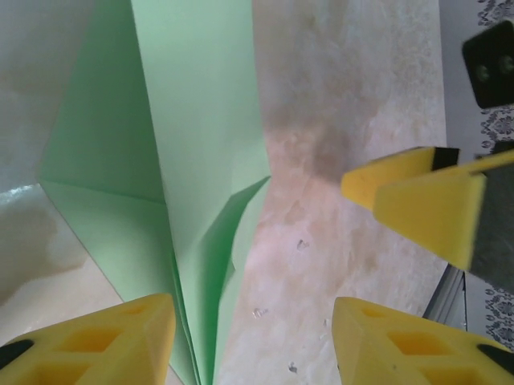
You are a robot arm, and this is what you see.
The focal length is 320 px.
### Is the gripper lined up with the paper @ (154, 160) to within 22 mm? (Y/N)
N.

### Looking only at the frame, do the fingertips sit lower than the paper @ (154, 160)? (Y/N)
Y.

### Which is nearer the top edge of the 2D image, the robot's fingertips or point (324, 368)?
The robot's fingertips.

